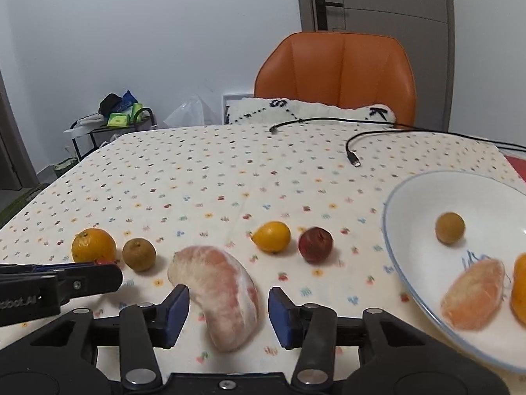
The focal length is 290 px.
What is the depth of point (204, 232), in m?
0.261
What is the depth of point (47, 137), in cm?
225.3
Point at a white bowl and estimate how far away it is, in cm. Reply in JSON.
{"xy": [426, 199], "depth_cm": 21.1}
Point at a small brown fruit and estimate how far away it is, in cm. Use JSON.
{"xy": [450, 226], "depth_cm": 17.9}
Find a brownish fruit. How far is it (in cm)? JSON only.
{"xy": [315, 243], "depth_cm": 20.3}
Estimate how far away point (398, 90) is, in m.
0.584
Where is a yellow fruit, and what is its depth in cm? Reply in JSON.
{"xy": [272, 238], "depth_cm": 22.0}
